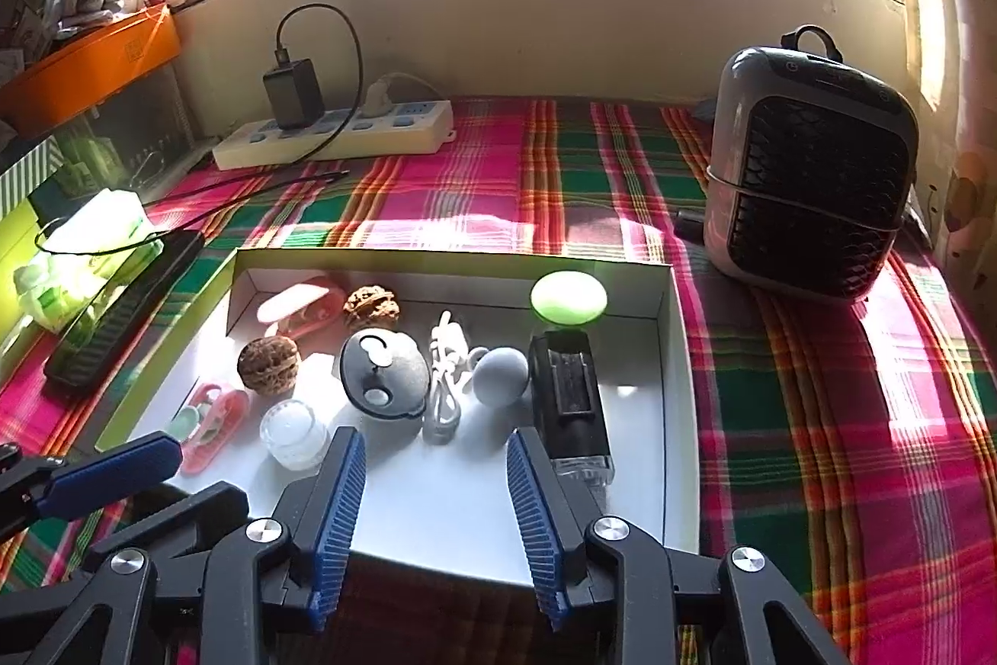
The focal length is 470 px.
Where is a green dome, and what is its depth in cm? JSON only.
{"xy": [569, 298], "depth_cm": 19.6}
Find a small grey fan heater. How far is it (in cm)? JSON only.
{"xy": [809, 168], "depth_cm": 15.8}
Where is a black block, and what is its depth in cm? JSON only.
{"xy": [569, 406], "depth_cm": 16.7}
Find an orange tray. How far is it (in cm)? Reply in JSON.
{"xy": [85, 62], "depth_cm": 33.0}
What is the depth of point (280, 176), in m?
0.42
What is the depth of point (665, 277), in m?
0.20
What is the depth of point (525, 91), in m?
0.46
